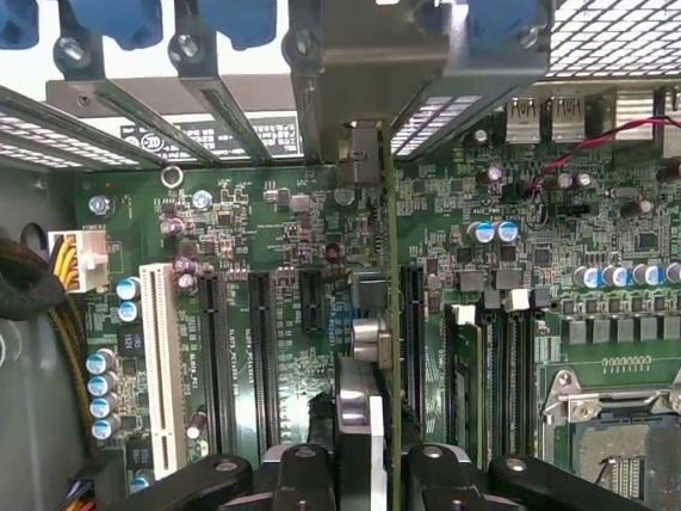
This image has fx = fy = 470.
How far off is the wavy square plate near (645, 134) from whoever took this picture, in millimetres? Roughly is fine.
wavy square plate not visible
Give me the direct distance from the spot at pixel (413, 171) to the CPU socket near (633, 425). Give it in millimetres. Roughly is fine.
147
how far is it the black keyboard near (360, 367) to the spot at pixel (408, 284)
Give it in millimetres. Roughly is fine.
black keyboard not found
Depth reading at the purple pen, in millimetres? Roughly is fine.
no purple pen in this image
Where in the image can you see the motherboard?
(277, 216)
